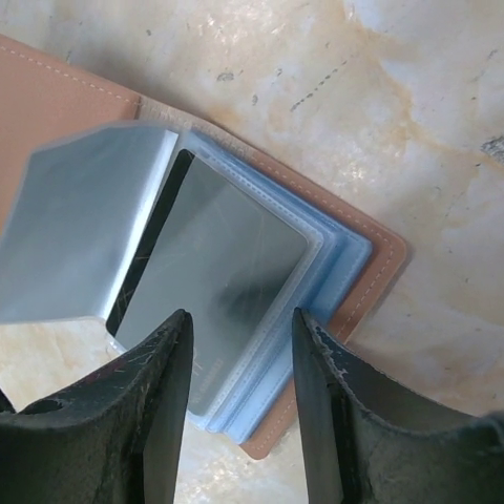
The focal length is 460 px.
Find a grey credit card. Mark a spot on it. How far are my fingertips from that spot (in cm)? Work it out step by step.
Where the fingertips would meet: pixel (242, 318), depth ≈ 14.9 cm
Grey credit card: pixel (225, 257), depth ≈ 15.5 cm
Ahead = object depth - fingertip depth = 15.5 - 14.9 = 0.6 cm
Right of the fingertips ≈ -0.6 cm
Down from the fingertips ≈ -2.0 cm
Distance = √(ahead² + right² + down²) = √(0.6² + (-0.6)² + (-2.0)²) = 2.2 cm
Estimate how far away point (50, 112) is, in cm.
15.6
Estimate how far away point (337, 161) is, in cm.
14.0
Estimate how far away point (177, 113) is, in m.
0.16
